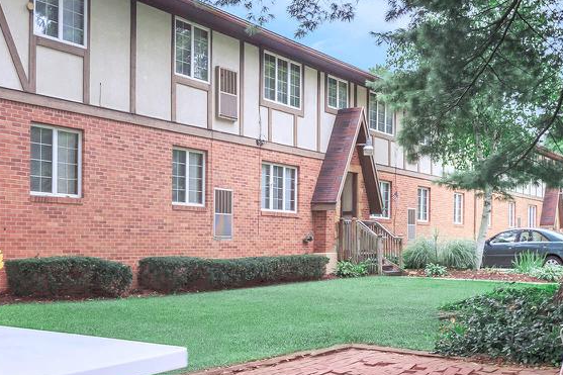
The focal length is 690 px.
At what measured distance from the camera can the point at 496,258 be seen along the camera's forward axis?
2311 cm

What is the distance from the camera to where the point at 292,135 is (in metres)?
18.6

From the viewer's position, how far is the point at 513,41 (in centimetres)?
1080

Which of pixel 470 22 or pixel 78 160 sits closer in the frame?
pixel 470 22

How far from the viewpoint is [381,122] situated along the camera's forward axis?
23246 millimetres

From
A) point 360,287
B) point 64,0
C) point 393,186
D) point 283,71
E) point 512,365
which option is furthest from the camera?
point 393,186

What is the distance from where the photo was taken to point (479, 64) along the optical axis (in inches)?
433

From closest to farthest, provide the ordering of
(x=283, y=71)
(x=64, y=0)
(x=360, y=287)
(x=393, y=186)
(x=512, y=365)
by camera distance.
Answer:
(x=512, y=365) → (x=64, y=0) → (x=360, y=287) → (x=283, y=71) → (x=393, y=186)

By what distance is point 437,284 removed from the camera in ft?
53.2

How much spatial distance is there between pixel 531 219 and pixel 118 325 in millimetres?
34328

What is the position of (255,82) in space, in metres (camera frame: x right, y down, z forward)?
(-0.68, -2.55, 17.35)

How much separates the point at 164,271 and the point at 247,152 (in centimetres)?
454

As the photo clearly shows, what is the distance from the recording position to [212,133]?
1580cm

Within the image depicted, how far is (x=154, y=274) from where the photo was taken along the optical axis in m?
13.5

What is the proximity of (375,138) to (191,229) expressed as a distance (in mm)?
9423

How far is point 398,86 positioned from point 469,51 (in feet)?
6.64

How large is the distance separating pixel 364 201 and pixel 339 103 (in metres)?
3.06

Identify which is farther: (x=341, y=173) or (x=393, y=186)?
(x=393, y=186)

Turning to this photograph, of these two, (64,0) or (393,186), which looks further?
(393,186)

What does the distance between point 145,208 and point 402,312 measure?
5695 millimetres

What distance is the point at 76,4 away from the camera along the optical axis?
41.8 ft

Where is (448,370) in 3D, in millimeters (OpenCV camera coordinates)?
(1607, 1781, 6709)

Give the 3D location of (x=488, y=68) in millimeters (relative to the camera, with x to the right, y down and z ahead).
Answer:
(3066, -1747, 10880)
